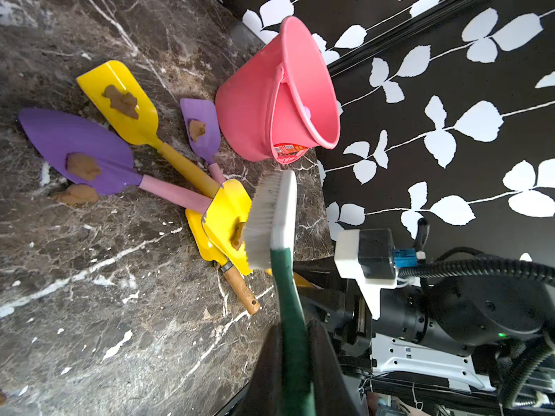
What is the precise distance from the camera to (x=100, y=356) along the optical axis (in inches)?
9.87

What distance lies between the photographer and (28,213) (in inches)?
8.93

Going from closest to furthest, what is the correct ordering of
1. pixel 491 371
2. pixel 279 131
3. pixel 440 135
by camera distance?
pixel 491 371 < pixel 279 131 < pixel 440 135

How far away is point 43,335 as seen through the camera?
222mm

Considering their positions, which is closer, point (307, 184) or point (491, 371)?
point (491, 371)

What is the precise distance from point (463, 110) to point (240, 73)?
2.093ft

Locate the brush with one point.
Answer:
[273,216]

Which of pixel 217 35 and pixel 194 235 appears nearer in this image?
pixel 194 235

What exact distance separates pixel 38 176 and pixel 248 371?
374mm

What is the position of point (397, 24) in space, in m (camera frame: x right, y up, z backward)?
(0.377, 0.536, -0.693)

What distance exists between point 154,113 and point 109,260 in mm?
185

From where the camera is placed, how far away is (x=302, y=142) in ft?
1.300

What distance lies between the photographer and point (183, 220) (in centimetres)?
35.1

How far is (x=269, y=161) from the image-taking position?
565 mm

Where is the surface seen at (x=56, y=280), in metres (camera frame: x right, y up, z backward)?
(-0.206, -0.064, -0.234)

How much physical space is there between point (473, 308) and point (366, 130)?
2.337ft

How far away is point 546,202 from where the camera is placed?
53.9 cm

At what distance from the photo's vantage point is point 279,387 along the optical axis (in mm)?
69
